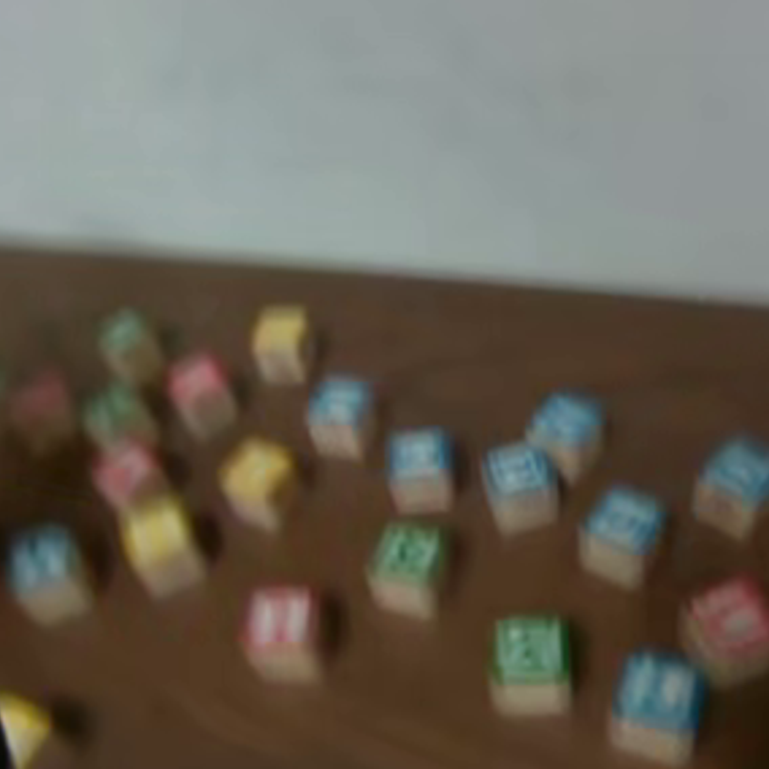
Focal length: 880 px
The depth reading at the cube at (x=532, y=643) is 39 centimetres.
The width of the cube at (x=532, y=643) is 3 centimetres.
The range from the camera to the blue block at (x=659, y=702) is 37 centimetres.
